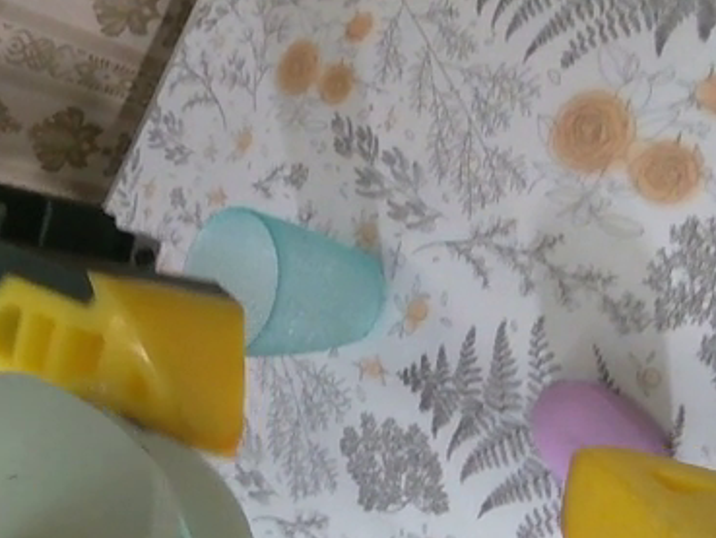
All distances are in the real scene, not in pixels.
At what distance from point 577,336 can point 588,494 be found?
286 mm

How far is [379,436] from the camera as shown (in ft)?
1.43

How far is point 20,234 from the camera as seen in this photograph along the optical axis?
0.18 meters

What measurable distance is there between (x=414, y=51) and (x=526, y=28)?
0.07 m

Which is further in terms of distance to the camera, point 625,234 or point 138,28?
point 138,28

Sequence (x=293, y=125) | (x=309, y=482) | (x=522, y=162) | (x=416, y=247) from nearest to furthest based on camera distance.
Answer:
(x=522, y=162) < (x=416, y=247) < (x=309, y=482) < (x=293, y=125)

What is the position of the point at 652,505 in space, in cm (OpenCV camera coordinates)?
(2.9, 2.3, 8.1)

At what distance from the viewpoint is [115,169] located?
73.2cm

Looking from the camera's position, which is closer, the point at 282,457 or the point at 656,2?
the point at 656,2

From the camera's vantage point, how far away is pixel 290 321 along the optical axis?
375mm

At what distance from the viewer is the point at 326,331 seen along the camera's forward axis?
41.0 centimetres

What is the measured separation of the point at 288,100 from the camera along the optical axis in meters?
0.52

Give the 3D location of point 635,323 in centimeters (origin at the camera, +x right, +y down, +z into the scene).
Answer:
(12.1, 2.3, 35.5)

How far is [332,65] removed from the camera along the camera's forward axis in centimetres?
49.2

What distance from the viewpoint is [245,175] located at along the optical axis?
0.54m

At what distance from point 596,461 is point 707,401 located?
0.886 feet

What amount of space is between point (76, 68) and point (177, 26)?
104 millimetres

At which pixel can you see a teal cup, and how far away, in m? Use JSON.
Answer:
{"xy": [286, 280], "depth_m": 0.365}
